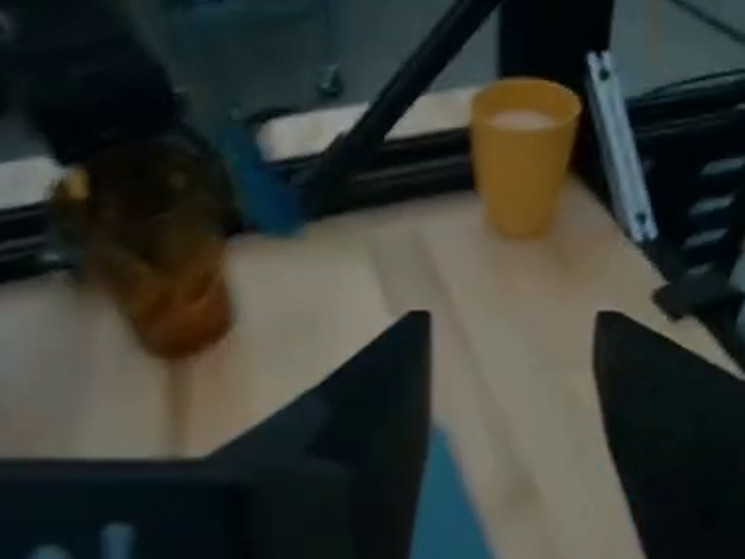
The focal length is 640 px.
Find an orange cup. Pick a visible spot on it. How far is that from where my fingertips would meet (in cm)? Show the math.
Where the fingertips would meet: pixel (525, 346), depth ≈ 11.0 cm
Orange cup: pixel (526, 110), depth ≈ 48.3 cm
Forward = object depth − fingertip depth = 48.3 − 11.0 = 37.3 cm
Right of the fingertips ≈ 3.5 cm
Down from the fingertips ≈ -11.4 cm
Distance = √(forward² + right² + down²) = √(37.3² + 3.5² + (-11.4)²) = 39.2 cm
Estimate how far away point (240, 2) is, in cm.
261.3
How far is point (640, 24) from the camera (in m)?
3.101
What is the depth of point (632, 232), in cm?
50.1
